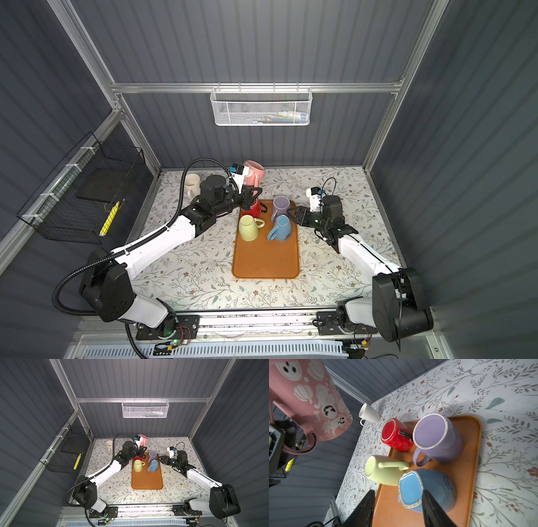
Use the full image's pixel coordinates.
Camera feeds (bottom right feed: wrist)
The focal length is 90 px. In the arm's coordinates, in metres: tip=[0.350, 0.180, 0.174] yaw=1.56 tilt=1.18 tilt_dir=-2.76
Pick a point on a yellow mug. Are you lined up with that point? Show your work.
Yellow mug: at (384, 469)
Spot straight below the gripper: (433, 497)
Gap right in the image ≈ -0.128 m
Gap up in the image ≈ 0.068 m
Image right, in the arm's axes = (cos(yaw), sin(yaw)) = (cos(1.56), sin(1.56)) = (0.011, 1.000)
Image up, in the arm's axes = (-sin(yaw), cos(yaw)) = (-1.000, 0.011)
Move = gap right * image right + gap up * image up = -0.128 * (0.011, 1.000) + 0.068 * (-1.000, 0.011) = (-0.069, -0.127) m
Goal = tip + move = (0.350, 0.180) + (-0.069, -0.127) = (0.281, 0.053) m
Length of the move = sqrt((-0.069)^2 + (-0.127)^2) = 0.145 m
Lined up (within 0.02 m)? 0.145 >= 0.02, so no
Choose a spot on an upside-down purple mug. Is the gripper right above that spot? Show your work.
Upside-down purple mug: at (436, 437)
Spot straight below the gripper: (433, 497)
Gap right in the image ≈ 0.029 m
Gap up in the image ≈ 0.087 m
Image right, in the arm's axes = (cos(yaw), sin(yaw)) = (cos(1.56), sin(1.56)) = (0.011, 1.000)
Image up, in the arm's axes = (-sin(yaw), cos(yaw)) = (-1.000, 0.011)
Move = gap right * image right + gap up * image up = 0.029 * (0.011, 1.000) + 0.087 * (-1.000, 0.011) = (-0.087, 0.030) m
Goal = tip + move = (0.350, 0.180) + (-0.087, 0.030) = (0.263, 0.210) m
Length of the move = sqrt((-0.087)^2 + 0.030^2) = 0.092 m
Lined up (within 0.02 m)? 0.092 >= 0.02, so no
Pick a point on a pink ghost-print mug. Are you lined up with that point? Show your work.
Pink ghost-print mug: at (308, 395)
Spot straight below the gripper: (433, 497)
Gap right in the image ≈ -0.071 m
Gap up in the image ≈ 0.111 m
Image right, in the arm's axes = (cos(yaw), sin(yaw)) = (cos(1.56), sin(1.56)) = (0.011, 1.000)
Image up, in the arm's axes = (-sin(yaw), cos(yaw)) = (-1.000, 0.011)
Move = gap right * image right + gap up * image up = -0.071 * (0.011, 1.000) + 0.111 * (-1.000, 0.011) = (-0.112, -0.070) m
Goal = tip + move = (0.350, 0.180) + (-0.112, -0.070) = (0.238, 0.110) m
Length of the move = sqrt((-0.112)^2 + (-0.070)^2) = 0.132 m
Lined up (within 0.02 m)? 0.132 >= 0.02, so no
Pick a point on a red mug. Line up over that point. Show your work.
Red mug: at (395, 434)
Spot straight below the gripper: (433, 497)
Gap right in the image ≈ -0.080 m
Gap up in the image ≈ 0.149 m
Image right, in the arm's axes = (cos(yaw), sin(yaw)) = (cos(1.56), sin(1.56)) = (0.011, 1.000)
Image up, in the arm's axes = (-sin(yaw), cos(yaw)) = (-1.000, 0.011)
Move = gap right * image right + gap up * image up = -0.080 * (0.011, 1.000) + 0.149 * (-1.000, 0.011) = (-0.150, -0.078) m
Goal = tip + move = (0.350, 0.180) + (-0.150, -0.078) = (0.200, 0.102) m
Length of the move = sqrt((-0.150)^2 + (-0.078)^2) = 0.169 m
Lined up before the move (within 0.02 m)? 0.169 >= 0.02, so no
